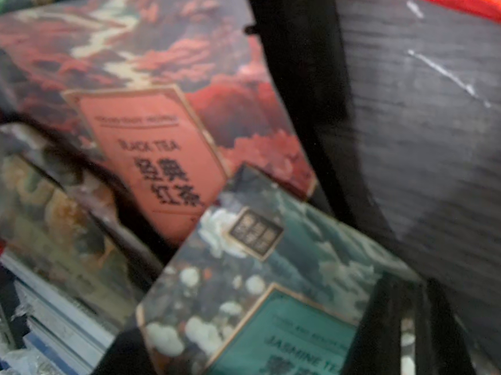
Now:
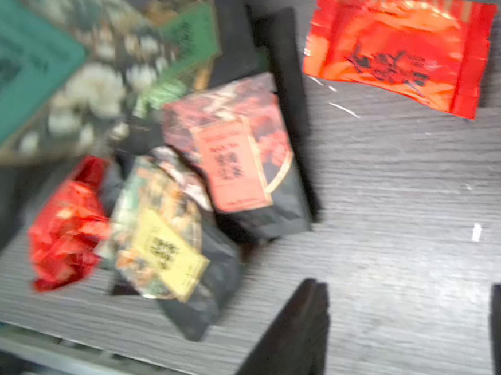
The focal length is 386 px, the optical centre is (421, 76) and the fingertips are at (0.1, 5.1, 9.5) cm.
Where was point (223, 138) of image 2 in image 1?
[140, 126]
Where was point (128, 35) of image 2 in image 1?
out of view
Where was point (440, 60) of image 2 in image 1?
out of view
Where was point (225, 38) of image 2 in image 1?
out of view
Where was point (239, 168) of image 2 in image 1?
[191, 190]
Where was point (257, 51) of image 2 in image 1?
out of view
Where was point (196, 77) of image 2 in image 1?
out of view
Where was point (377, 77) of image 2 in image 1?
out of view
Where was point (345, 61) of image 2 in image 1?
out of view
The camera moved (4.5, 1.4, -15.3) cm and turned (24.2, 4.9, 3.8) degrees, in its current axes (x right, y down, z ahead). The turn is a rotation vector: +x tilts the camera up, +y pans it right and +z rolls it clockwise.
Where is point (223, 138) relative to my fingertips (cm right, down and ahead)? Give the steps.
Same point in image 1: (140, 126)
Lens distortion: small
Corrected for the turn = (140, 126) rotated by (-24.2, -4.9, -3.8) degrees = (37, 353)
Parallax in y = 353 - 138 = 215 px
Pixels from centre = 353 - 76 = 277 px
Depth = (focal length * move down - pixels from centre * move ahead) / parallax = (386 * 1.4 - 277 * (-15.3)) / 215 = (540.4 - (-4238.1)) / 215 = 4778.5 / 215 = 22.2 cm
Right of the camera ≈ -11.4 cm
Down from the camera ≈ 3.3 cm
Offset = (right, down, depth) - fingertips = (-11.4, 3.3, 22.2) - (0.1, 5.1, 9.5) = (-11.5, -1.8, 12.7) cm
Would the fingertips close on that exact spot? no
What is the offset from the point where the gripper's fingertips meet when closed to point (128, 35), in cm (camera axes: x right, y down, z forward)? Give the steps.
Same point in image 1: out of view, so can't triangulate
Depth ≈ 19.8 cm
Right of the camera ≈ -15.0 cm
Down from the camera ≈ -1.9 cm
Offset = (right, down, depth) - fingertips = (-15.0, -1.9, 19.8) - (0.1, 5.1, 9.5) = (-15.1, -7.0, 10.3) cm
Would the fingertips close on that exact spot? no
